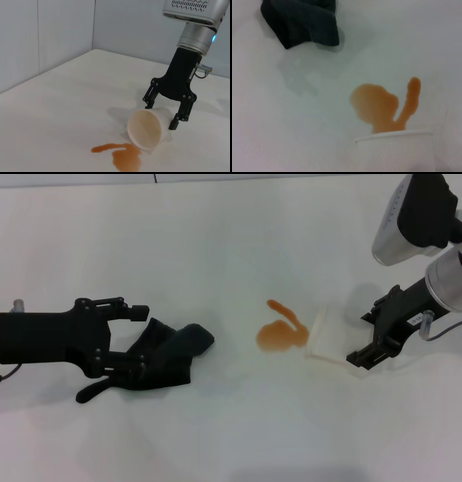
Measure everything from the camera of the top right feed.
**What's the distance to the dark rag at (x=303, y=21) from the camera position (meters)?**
0.271 m

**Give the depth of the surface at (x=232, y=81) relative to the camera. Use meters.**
0.263 m

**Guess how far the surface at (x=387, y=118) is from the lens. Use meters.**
0.239 m

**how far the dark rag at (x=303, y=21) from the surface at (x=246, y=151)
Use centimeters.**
16.2 cm

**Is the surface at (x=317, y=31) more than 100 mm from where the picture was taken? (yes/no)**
Yes

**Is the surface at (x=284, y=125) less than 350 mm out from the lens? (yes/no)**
Yes

